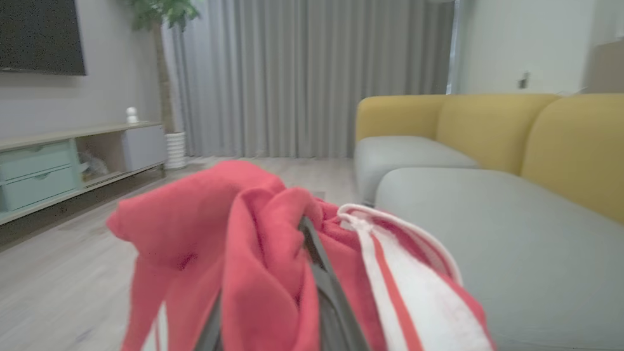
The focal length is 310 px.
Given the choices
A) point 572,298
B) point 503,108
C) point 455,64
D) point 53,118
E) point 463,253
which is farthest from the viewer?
point 455,64

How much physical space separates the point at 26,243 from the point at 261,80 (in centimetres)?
267.8

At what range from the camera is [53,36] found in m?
1.821

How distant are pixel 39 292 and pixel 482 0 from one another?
340.6 centimetres

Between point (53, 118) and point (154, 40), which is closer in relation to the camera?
point (53, 118)

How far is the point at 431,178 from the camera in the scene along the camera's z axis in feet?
4.111

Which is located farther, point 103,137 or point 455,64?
point 455,64

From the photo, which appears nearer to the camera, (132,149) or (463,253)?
(463,253)

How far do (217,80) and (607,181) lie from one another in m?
3.385

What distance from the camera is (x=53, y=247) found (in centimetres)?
135.4

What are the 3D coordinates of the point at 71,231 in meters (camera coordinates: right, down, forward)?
(-1.310, 0.303, 1.529)

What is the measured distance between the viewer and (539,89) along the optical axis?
1.863m

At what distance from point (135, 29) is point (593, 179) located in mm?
3294

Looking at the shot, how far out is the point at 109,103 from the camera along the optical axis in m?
2.444

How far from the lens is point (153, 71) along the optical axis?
3.054 metres

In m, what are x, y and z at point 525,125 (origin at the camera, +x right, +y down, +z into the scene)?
(0.925, -0.213, 1.450)

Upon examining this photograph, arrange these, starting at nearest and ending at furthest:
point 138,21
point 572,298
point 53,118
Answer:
1. point 572,298
2. point 53,118
3. point 138,21

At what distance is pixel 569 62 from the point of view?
1.641 metres

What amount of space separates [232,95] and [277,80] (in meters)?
0.544

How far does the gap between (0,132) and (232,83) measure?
2269mm

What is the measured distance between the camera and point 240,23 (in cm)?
338.0

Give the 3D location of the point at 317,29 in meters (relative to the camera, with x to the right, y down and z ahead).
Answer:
(0.051, -1.512, 3.354)

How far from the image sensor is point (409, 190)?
1135 millimetres
